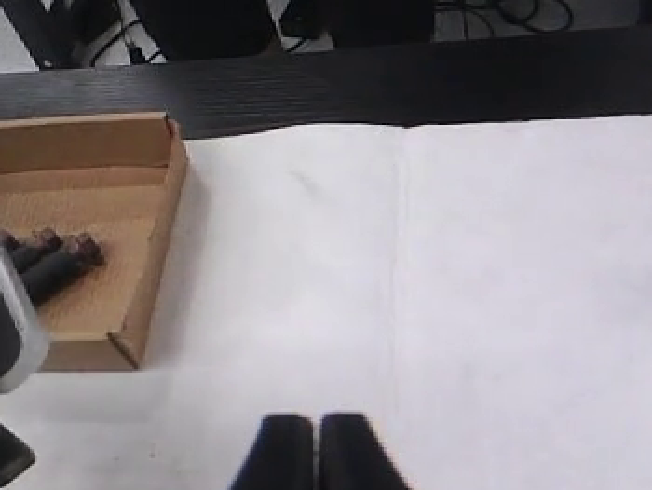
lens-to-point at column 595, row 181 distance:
512mm
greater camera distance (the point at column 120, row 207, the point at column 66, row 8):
the point at column 66, row 8
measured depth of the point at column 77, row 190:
575mm
